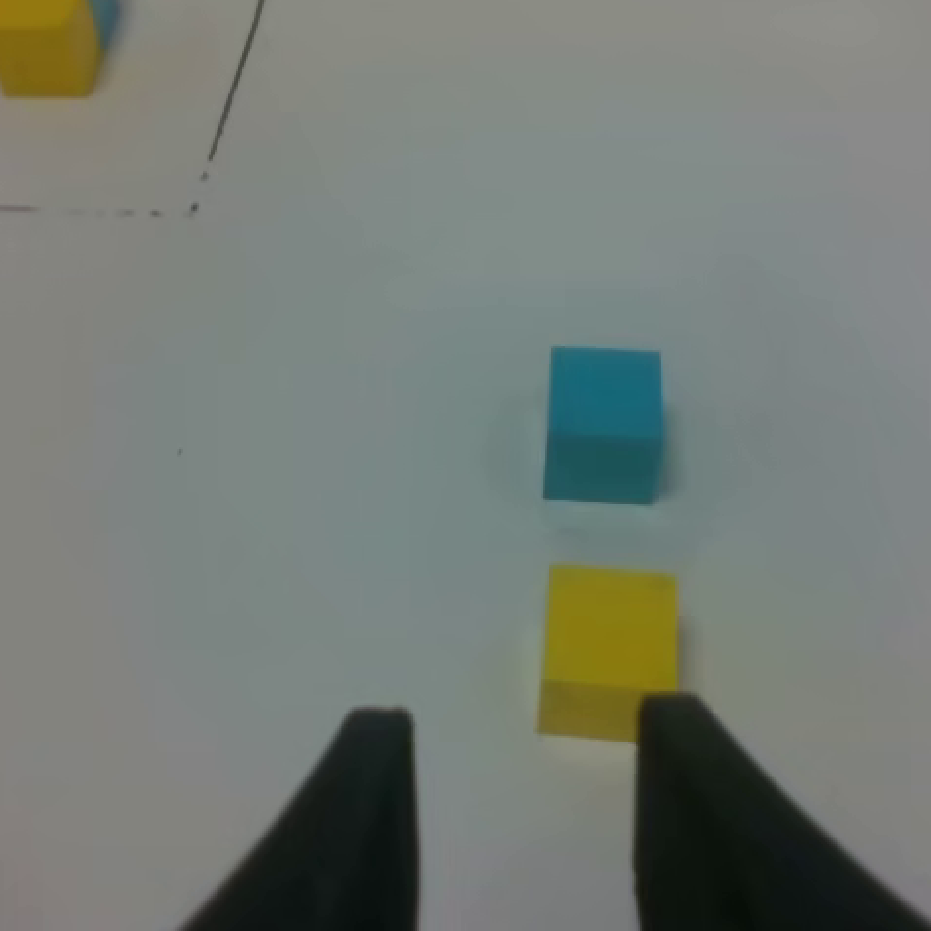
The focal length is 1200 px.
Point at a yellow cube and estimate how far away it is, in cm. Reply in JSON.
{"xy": [611, 646], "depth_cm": 35.5}
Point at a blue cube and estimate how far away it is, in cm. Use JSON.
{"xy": [607, 424], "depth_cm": 40.3}
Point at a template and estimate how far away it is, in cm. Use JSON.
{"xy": [26, 30], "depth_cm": 53.6}
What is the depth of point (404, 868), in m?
0.104
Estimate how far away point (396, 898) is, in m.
0.100
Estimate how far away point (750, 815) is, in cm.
9.2
